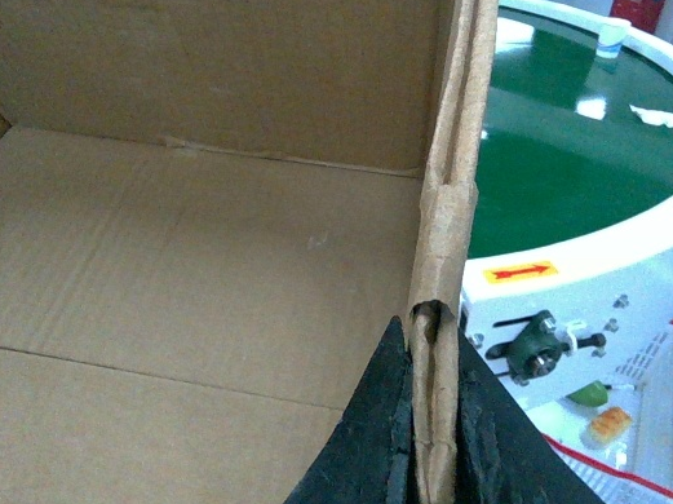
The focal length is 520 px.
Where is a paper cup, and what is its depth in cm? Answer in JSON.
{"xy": [615, 29], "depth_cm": 127.2}
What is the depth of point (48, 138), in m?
0.358
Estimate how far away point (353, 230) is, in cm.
31.3
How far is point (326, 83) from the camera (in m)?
0.278
